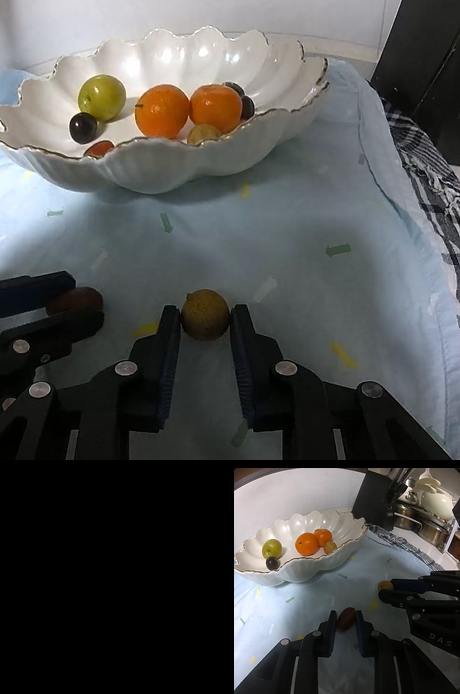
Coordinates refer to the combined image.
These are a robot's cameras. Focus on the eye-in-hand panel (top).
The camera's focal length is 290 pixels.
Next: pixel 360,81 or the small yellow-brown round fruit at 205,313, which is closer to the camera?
small yellow-brown round fruit at 205,313
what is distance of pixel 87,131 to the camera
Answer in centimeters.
22.3
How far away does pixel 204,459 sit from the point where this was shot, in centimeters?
9.1
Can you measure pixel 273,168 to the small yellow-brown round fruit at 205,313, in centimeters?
12.5
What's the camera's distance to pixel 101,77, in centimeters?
22.6
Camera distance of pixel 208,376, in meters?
0.115
